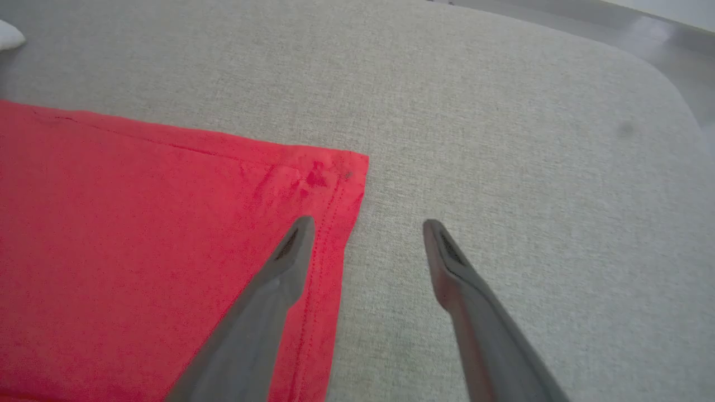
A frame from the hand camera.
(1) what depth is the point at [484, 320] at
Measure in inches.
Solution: 2.6
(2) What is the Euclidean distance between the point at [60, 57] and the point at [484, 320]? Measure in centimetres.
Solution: 32.4
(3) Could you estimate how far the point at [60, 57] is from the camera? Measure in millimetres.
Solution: 200
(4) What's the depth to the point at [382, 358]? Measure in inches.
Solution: 5.7
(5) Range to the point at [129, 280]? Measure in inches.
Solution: 5.7
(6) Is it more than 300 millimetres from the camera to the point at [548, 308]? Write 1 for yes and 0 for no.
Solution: 0
